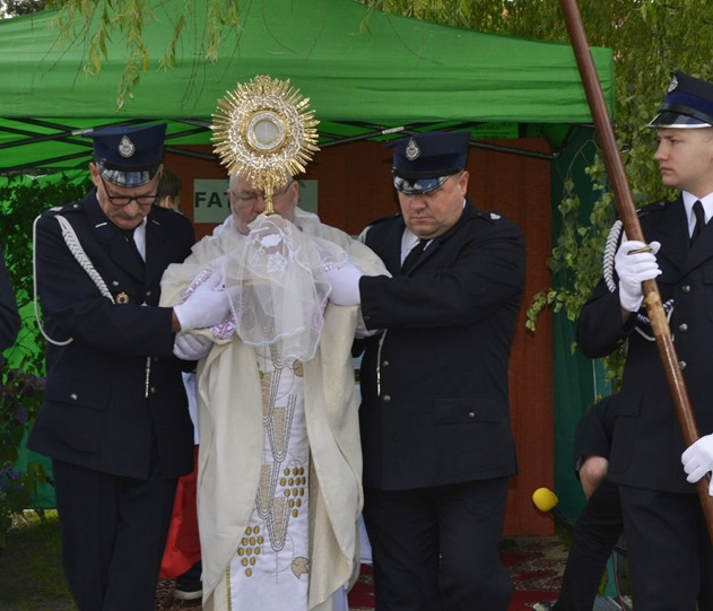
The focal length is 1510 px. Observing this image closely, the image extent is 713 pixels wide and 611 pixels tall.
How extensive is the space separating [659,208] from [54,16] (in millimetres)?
3048

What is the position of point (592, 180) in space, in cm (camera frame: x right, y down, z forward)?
(109, -58, 704)

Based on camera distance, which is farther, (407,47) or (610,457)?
(407,47)

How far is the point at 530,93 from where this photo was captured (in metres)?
6.33

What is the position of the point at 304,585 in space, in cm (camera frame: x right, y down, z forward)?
(-16, 88, 471)

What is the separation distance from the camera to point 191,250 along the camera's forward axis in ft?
16.5

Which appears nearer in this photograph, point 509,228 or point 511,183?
point 509,228

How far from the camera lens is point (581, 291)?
23.0ft

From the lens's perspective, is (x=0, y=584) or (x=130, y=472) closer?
(x=130, y=472)

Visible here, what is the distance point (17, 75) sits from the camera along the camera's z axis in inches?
246

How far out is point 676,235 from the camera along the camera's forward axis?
452 centimetres

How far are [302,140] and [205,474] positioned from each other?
3.58ft

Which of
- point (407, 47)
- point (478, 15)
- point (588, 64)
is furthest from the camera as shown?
point (478, 15)

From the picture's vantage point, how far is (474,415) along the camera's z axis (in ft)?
15.7

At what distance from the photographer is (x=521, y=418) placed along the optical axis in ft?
28.5

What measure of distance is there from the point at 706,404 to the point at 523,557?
4.00 metres

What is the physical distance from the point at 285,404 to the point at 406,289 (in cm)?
53

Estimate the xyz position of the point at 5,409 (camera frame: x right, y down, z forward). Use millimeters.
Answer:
(-1651, 488, 7026)

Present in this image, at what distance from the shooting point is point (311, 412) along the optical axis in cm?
471

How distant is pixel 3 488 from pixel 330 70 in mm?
2528

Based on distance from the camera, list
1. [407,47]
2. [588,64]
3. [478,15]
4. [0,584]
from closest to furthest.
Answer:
[588,64] → [407,47] → [0,584] → [478,15]

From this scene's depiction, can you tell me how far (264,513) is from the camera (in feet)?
15.4

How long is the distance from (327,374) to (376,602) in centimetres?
79
